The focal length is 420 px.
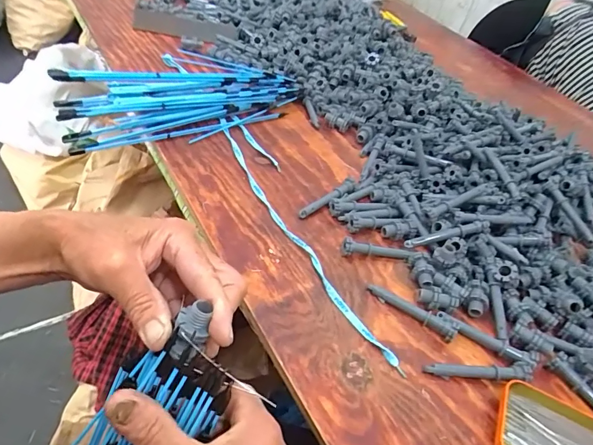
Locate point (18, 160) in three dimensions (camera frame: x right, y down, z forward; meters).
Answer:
(-1.018, -0.226, 1.535)

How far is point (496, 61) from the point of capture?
3.634ft

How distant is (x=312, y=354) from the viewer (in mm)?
378

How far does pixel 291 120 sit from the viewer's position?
0.667 meters

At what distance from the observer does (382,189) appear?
54.8cm

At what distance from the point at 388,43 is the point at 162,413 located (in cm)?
77.3

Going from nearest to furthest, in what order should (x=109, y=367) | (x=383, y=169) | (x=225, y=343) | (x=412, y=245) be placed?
(x=225, y=343), (x=412, y=245), (x=383, y=169), (x=109, y=367)

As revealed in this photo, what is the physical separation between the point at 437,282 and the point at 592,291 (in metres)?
0.176

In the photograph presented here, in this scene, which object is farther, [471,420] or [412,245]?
[412,245]

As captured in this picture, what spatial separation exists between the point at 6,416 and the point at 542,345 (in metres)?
1.124

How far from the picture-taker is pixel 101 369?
2.333ft

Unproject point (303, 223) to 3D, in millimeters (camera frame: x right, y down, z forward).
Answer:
(8, 2, 499)

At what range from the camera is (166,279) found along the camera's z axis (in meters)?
0.305

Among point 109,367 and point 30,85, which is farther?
point 30,85

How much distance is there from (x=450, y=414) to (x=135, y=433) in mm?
261

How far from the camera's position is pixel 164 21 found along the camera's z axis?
82.1 cm

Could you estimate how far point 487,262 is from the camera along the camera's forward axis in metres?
0.470

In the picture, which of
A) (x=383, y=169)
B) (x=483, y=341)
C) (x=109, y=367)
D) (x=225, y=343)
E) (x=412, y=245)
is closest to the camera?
(x=225, y=343)

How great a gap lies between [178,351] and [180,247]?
0.211ft

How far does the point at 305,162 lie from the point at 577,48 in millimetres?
1017

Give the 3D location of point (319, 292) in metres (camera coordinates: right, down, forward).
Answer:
(0.023, 0.072, 0.430)

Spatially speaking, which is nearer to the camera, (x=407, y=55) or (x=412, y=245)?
(x=412, y=245)

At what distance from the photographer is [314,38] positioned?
788 millimetres
